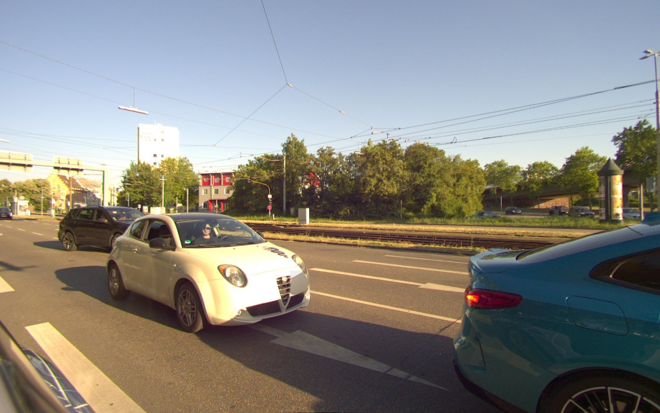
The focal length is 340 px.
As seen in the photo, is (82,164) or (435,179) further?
(435,179)

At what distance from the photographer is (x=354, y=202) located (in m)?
52.3

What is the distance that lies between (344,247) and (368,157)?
34940 mm

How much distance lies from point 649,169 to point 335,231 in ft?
204

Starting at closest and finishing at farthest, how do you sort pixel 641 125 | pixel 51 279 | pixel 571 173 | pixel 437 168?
pixel 51 279 → pixel 437 168 → pixel 641 125 → pixel 571 173

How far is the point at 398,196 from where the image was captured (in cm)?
4770

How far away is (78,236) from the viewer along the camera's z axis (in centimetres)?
1245

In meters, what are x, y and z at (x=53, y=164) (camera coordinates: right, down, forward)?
(-27.29, -3.96, 34.52)

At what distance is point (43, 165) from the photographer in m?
33.9

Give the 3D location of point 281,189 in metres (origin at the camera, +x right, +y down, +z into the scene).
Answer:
(-8.25, -2.96, 65.44)

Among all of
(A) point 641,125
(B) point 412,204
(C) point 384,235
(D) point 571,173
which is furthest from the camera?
(D) point 571,173

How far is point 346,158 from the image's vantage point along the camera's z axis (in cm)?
6107

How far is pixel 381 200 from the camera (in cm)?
5056

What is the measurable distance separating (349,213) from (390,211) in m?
6.29

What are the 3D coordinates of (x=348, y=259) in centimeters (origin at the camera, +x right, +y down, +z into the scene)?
(71, 158, 1033)

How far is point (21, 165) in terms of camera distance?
1287 inches

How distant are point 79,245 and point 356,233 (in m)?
15.3

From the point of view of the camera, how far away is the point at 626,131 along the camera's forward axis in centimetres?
5773

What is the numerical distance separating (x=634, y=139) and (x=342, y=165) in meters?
48.7

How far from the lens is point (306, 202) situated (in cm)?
6357

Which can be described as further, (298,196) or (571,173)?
(571,173)

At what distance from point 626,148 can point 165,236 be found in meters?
75.5
